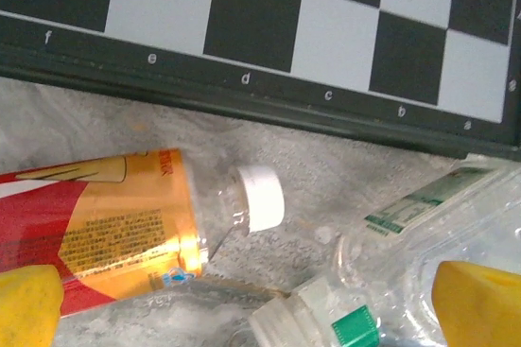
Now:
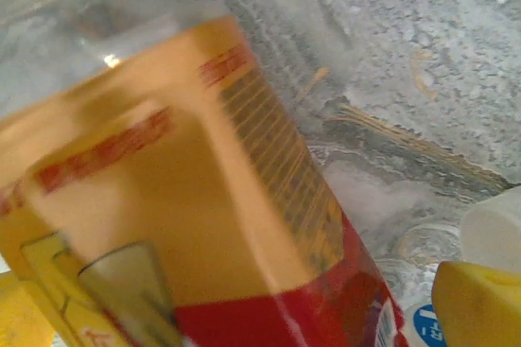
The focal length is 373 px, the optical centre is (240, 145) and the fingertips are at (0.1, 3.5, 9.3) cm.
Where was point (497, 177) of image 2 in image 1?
[277, 290]
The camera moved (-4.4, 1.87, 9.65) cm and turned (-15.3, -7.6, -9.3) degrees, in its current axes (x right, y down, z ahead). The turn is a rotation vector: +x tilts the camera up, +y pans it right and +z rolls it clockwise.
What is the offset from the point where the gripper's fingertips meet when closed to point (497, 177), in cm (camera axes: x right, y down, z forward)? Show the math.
Match in image 1: (277, 290)
Lens distortion: small
Without the rotation = (277, 290) rotated by (15.3, 7.6, 9.3) degrees = (309, 193)
Disparity in x = 309 - 497 = -188 px
Pixels from centre = 309 - 240 = 69 px
Depth = (focal length * move right - pixels from centre * move ahead) / disparity = (373 * (-4.4) - 69 * 9.65) / (-188) = (-1641.2 - 665.85) / (-188) = -2307.05 / (-188) = 12.3 cm
Right of the camera = (x - centre x) * depth / focal length = (497 - 240) * 12.3 / 373 = 8.5 cm
Down from the camera = (y - centre y) * depth / focal length = (177 - 145) * 12.3 / 373 = 1.1 cm
Offset = (right, down, depth) - fingertips = (8.5, 1.1, 12.3) - (0.1, 3.5, 9.3) = (8.4, -2.4, 3.0) cm
Would closing now pinch that exact spot? no
